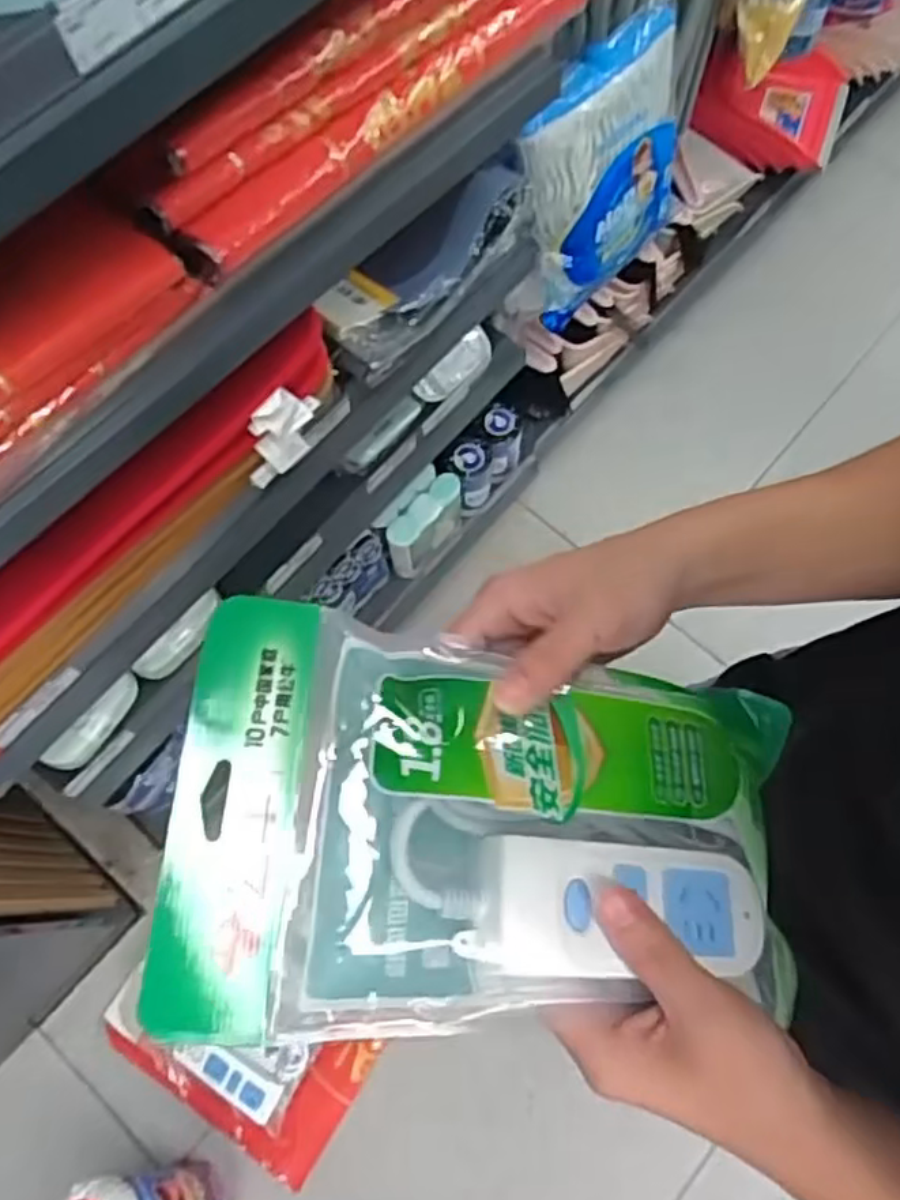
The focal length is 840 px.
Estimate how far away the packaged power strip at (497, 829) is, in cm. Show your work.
Endpoints: (144, 957), (792, 957)
Physical size ≈ 26.6 cm
Size in the image = 792 − 144 = 648 px
Distance = focal length × physical size ÷ size in the image = 840 × 26.6 ÷ 648 = 34.5 cm
